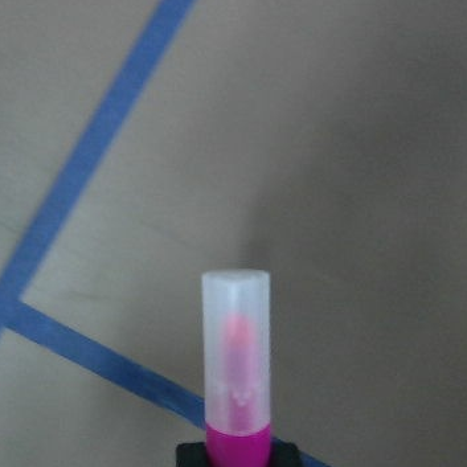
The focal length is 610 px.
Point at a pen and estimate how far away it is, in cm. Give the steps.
Position in the image: (236, 295)
Endpoints: (206, 423), (269, 423)
Size in pixels = 269 - 206 = 63 px
Real size ~ 1.5 cm
Distance from the camera = focal length * real size / size in pixels = 610 * 1.5 / 63 = 14.5 cm
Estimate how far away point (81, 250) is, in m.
0.210
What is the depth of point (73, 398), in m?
0.216
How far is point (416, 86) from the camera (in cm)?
21.4
